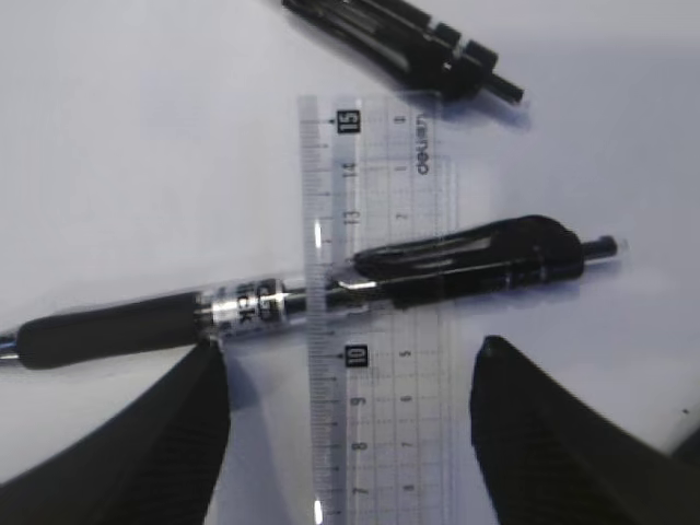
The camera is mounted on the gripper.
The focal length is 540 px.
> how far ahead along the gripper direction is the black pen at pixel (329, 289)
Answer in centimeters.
It's 0.7 cm.
